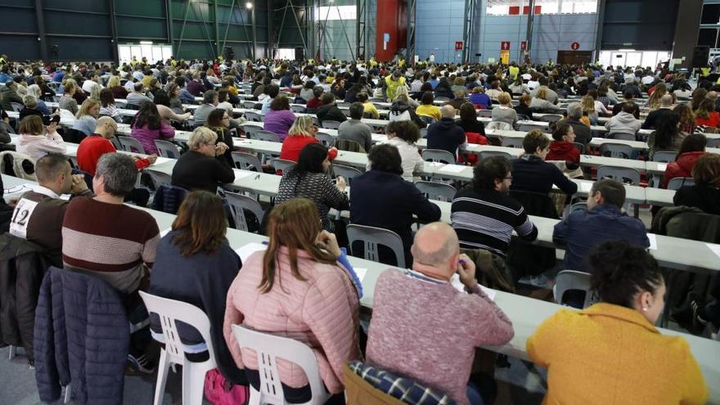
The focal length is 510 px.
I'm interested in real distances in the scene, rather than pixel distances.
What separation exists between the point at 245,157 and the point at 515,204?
326cm

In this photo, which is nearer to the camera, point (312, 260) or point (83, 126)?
point (312, 260)

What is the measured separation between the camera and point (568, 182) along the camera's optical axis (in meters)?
4.00

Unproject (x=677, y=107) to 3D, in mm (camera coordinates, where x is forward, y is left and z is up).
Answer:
(6398, -3953, 1180)

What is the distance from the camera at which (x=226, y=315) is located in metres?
2.18

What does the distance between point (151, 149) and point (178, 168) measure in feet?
7.83

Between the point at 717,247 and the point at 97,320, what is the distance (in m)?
3.46

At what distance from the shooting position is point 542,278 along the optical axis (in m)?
3.74

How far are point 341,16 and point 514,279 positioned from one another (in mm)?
27624

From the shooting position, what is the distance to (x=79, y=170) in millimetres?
4977

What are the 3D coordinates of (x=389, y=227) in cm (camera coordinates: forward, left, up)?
(337, -19, -17)

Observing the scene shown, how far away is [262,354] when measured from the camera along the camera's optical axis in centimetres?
201

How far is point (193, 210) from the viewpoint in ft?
7.65

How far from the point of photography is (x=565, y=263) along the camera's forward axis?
10.2ft

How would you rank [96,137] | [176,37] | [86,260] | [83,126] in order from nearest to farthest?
1. [86,260]
2. [96,137]
3. [83,126]
4. [176,37]

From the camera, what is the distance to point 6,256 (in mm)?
2590

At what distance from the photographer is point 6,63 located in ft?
49.2

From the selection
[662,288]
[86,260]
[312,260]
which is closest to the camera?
[662,288]

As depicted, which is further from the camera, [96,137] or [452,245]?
[96,137]

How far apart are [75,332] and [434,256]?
172 centimetres

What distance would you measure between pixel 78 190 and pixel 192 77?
11117 millimetres

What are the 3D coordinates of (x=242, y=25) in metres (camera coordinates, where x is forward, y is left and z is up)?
(29.05, 6.63, 9.98)

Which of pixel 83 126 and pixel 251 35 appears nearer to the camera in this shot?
pixel 83 126
